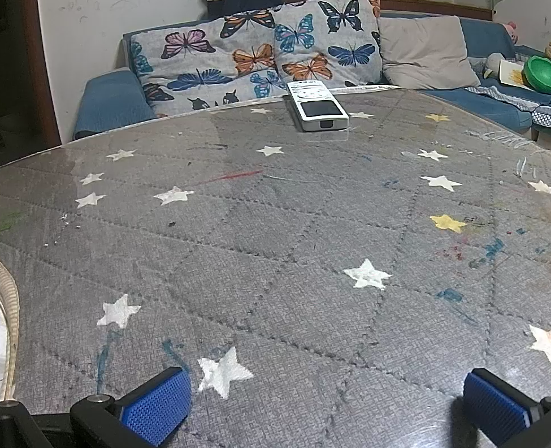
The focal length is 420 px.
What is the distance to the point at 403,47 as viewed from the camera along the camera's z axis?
205.3cm

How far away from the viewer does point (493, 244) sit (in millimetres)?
225

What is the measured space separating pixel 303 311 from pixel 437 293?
0.220 feet

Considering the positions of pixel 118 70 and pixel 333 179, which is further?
pixel 118 70

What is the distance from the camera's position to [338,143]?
1.220 feet

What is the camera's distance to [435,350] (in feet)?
0.530

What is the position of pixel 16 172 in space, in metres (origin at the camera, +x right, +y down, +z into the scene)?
(-0.289, -0.065, 0.401)

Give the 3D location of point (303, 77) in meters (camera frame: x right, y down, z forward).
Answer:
(0.109, -0.651, 1.776)

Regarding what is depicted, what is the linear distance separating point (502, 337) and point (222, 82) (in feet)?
5.391

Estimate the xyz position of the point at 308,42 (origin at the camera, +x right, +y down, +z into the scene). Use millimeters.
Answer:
(130, -827, 1774)

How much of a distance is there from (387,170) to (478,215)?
0.086 metres

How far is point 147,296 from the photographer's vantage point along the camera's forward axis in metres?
0.207

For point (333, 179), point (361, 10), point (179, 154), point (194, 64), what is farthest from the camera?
point (361, 10)

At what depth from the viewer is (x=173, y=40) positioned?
1595 millimetres

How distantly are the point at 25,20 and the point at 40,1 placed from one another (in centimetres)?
10.9

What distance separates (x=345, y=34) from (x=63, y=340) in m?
1.973

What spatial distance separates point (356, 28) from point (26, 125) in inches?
102.45

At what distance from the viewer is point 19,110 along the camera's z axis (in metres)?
2.966

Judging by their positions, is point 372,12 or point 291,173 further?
point 372,12

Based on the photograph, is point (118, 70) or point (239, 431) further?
point (118, 70)

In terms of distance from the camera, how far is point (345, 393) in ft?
0.488

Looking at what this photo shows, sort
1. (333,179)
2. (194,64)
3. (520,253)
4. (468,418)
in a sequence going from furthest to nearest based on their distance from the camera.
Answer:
(194,64)
(333,179)
(520,253)
(468,418)

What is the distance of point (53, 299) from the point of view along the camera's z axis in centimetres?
21.1
